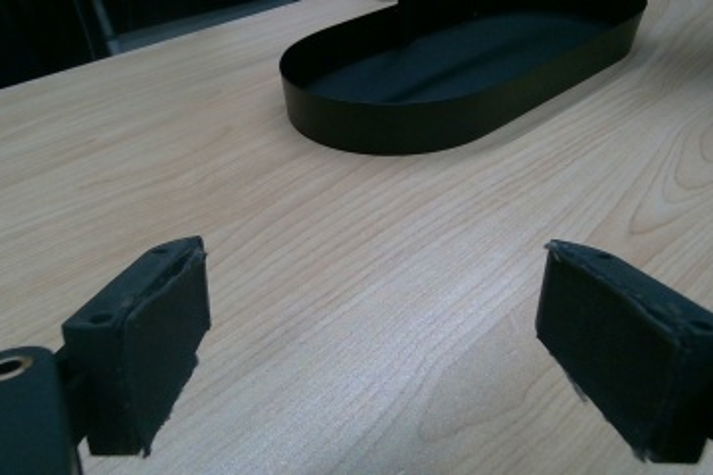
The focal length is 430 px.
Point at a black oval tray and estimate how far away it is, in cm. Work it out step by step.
Position in the image: (408, 80)
Endpoints: (282, 77), (589, 77)
Span in the image = 589 - 282 = 307 px
True span ≈ 20.6 cm
Distance from the camera = focal length · true span / span in the image = 430 · 20.6 / 307 = 28.9 cm
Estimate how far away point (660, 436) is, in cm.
6.4
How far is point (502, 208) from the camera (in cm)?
19.9
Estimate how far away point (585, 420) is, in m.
0.125
